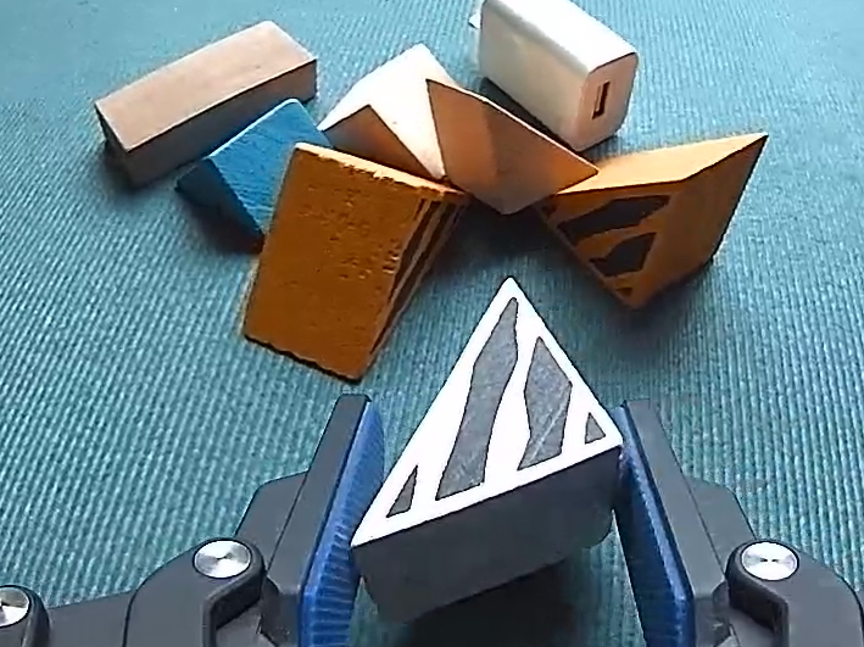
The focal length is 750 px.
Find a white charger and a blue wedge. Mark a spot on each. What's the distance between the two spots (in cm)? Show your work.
White charger: at (557, 60), depth ≈ 18.8 cm
Blue wedge: at (251, 176), depth ≈ 17.0 cm
Difference in the image plane ≈ 7.9 cm
Depth difference = 18.8 − 17.0 = 1.8 cm
Distance = √(difference in the image plane² + depth difference²) = √(7.9² + 1.8²) = 8.1 cm
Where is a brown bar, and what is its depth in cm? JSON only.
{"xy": [201, 116], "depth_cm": 18.4}
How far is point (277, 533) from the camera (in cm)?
8.3
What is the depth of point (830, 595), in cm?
7.0
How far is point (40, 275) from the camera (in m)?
0.161
